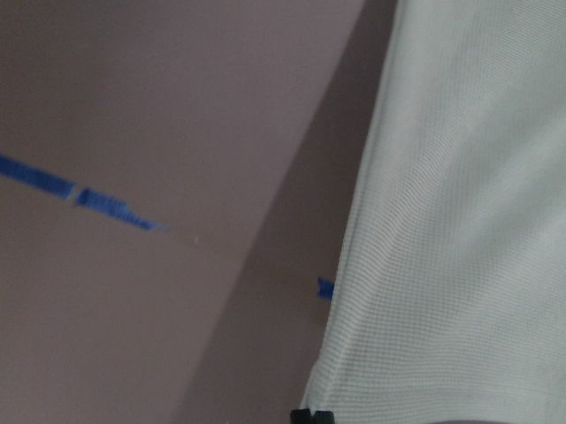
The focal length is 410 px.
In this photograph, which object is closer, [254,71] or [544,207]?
[254,71]

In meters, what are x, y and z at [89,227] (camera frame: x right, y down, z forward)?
(-0.105, 0.007, 0.224)

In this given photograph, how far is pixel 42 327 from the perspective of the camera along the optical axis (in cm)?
22.2

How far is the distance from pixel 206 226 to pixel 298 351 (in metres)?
0.09

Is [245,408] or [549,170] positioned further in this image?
[549,170]

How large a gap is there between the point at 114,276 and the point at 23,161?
78 mm

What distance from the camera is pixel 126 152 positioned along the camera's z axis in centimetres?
22.6

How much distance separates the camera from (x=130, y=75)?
8.93 inches

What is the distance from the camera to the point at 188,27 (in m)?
0.23

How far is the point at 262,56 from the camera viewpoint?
0.773 feet

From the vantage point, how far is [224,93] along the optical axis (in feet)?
0.76

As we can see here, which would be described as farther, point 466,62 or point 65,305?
point 466,62

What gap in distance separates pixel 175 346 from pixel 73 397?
61 millimetres

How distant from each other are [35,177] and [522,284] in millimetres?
290

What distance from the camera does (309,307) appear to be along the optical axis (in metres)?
0.24

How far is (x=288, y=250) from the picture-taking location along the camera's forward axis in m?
0.24

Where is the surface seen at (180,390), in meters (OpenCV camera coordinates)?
(-0.057, 0.099, 0.230)

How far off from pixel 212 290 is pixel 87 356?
7.6 cm

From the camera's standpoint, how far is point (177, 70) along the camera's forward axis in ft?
0.75

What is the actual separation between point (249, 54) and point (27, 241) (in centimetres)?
15.9

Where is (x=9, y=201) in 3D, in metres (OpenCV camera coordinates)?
(-0.147, -0.007, 0.219)
